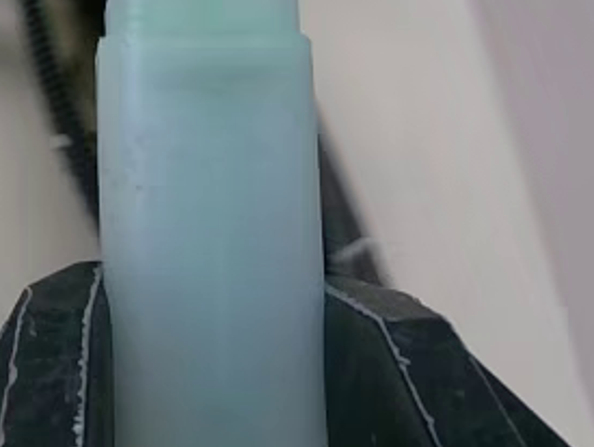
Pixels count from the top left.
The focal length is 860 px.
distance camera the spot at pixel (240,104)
roughly 9.4 cm
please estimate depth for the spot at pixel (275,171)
roughly 9.4 cm
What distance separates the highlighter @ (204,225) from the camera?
roughly 9.0 cm
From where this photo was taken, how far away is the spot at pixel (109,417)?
roughly 7.6 cm
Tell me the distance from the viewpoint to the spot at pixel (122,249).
roughly 8.9 cm
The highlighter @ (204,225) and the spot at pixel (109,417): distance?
roughly 2.3 cm
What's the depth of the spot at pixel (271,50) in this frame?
roughly 9.6 cm
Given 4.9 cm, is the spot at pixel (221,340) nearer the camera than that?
no
